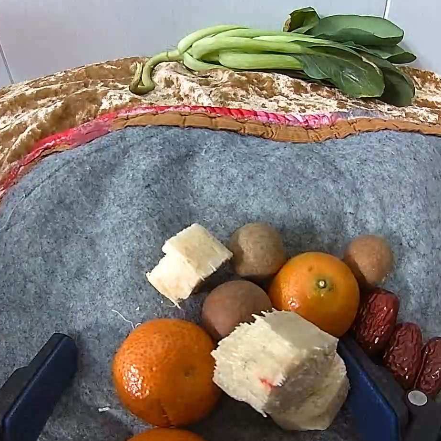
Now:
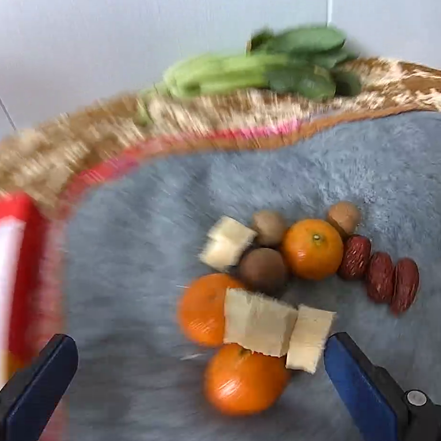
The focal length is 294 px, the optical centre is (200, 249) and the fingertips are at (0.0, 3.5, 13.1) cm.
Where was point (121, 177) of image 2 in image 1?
[84, 144]
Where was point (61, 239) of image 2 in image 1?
out of view
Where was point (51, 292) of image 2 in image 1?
out of view
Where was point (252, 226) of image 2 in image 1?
[231, 245]
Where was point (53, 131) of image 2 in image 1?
[42, 87]
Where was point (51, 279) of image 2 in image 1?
out of view
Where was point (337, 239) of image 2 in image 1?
[353, 290]
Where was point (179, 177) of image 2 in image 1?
[152, 155]
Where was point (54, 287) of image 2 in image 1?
out of view
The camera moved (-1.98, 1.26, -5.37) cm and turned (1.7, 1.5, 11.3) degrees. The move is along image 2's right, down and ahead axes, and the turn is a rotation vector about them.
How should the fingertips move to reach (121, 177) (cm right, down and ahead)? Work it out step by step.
In image 1: (84, 144)
Lens distortion: too large to triangulate
Estimated depth ≈ 19.2 cm
Right of the camera ≈ -5.3 cm
Down from the camera ≈ -4.9 cm
From the fingertips = (right, down, depth) - fingertips = (-5.3, -4.9, 19.2) - (0.0, 3.5, 13.1) = (-5.3, -8.4, 6.1) cm
If I closed now, would that point be between the fingertips? no
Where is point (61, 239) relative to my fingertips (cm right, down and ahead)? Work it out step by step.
In image 1: out of view, so can't triangulate
Estimated depth ≈ 17.1 cm
Right of the camera ≈ -8.8 cm
Down from the camera ≈ -0.6 cm
From the fingertips = (right, down, depth) - fingertips = (-8.8, -0.6, 17.1) - (0.0, 3.5, 13.1) = (-8.8, -4.1, 4.0) cm
If I closed now, would that point be between the fingertips? no
